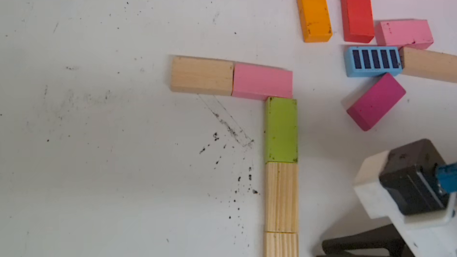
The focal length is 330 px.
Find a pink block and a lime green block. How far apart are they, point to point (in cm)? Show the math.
Pink block: pixel (375, 104), depth ~ 33.0 cm
Lime green block: pixel (281, 108), depth ~ 31.4 cm
Difference across the image ~ 9.7 cm
Depth difference = 33.0 - 31.4 = 1.6 cm
Total distance = sqrt(difference across the image**2 + depth difference**2) = sqrt(9.7**2 + 1.6**2) = 9.8 cm
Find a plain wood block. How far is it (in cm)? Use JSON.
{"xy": [281, 243], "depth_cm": 28.2}
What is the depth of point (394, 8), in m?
0.38
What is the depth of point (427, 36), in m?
0.36
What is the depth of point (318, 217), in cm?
30.6
